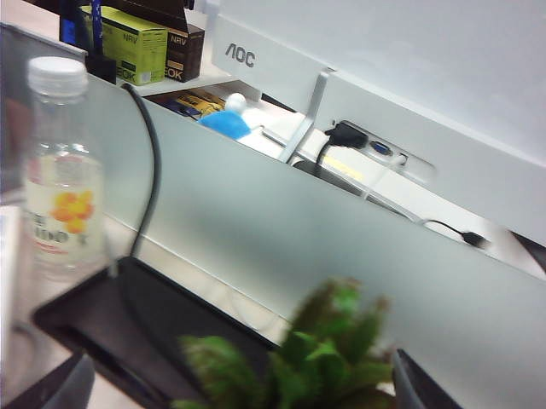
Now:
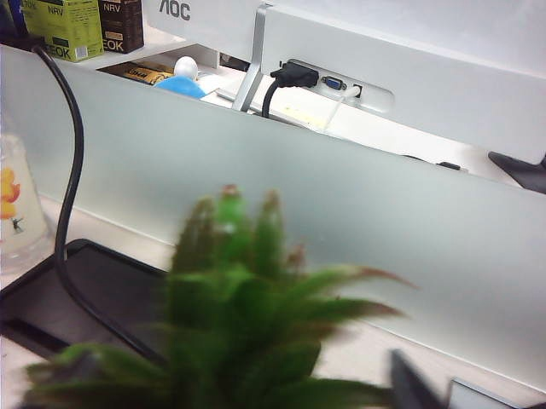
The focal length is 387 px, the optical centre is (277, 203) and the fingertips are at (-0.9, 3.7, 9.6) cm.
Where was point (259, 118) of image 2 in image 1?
[314, 177]
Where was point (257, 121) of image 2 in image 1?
[312, 181]
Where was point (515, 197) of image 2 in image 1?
[529, 283]
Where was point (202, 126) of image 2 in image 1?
[262, 177]
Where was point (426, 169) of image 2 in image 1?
[459, 249]
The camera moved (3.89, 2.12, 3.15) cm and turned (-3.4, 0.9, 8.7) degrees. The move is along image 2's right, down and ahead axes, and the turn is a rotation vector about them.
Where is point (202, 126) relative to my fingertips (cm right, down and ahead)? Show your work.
Match in image 1: (262, 177)
Lens distortion: small
With the camera's turn undone = (262, 177) rotated by (3.4, -0.9, -8.7) degrees = (250, 157)
Shift in x = 250 − 202 = 48 px
Pixels from centre = 250 − 277 = -27 px
Depth = (focal length × move right − pixels from centre × move ahead) / shift = (387 × 3.89 − (-27) × 3.15) / 48 = (1505.43 − (-85.05)) / 48 = 1590.48 / 48 = 33.1 cm
Right of the camera = (x − centre x) × depth / focal length = (202 − 277) × 33.1 / 387 = -6.4 cm
Down from the camera = (y − centre y) × depth / focal length = (126 − 203) × 33.1 / 387 = -6.6 cm
Offset = (right, down, depth) − fingertips = (-6.4, -6.6, 33.1) − (-0.9, 3.7, 9.6) = (-5.5, -10.3, 23.5) cm
Between the fingers? no
